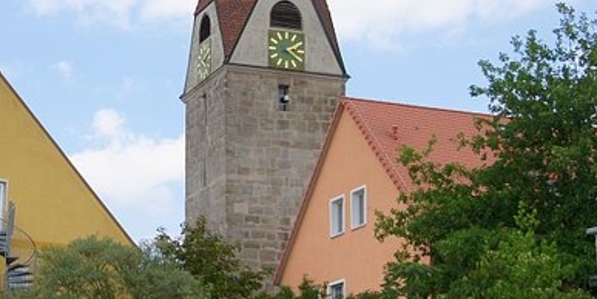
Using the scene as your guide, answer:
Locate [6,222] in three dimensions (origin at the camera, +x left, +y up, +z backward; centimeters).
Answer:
(709, -178, -4058)

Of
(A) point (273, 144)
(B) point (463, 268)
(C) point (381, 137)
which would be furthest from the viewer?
(A) point (273, 144)

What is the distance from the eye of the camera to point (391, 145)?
39.6 metres

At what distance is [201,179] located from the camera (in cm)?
5416

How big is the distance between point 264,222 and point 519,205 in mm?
25729

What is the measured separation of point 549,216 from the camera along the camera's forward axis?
28.1m

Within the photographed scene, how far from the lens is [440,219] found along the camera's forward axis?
92.7 feet

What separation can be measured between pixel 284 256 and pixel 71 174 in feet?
20.0

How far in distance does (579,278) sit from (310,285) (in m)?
9.87

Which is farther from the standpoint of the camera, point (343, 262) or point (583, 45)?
point (343, 262)

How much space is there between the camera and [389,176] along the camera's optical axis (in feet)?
126

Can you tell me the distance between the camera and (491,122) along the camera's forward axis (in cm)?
2988

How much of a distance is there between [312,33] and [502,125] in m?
25.3

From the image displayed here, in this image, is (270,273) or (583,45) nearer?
(583,45)

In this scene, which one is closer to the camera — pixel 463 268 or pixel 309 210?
pixel 463 268

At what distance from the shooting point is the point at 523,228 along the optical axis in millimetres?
26911

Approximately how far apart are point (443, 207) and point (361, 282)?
36.8 feet

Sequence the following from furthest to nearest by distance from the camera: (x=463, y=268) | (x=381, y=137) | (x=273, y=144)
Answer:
(x=273, y=144), (x=381, y=137), (x=463, y=268)

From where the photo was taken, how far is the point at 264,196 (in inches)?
2066

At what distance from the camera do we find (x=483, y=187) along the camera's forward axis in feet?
96.2

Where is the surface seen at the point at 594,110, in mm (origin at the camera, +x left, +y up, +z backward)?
(-5083, 676, -28912)

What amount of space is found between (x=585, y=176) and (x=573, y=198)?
0.41m

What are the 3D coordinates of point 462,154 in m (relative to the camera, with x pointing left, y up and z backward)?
(-3.87, -0.13, -39.84)
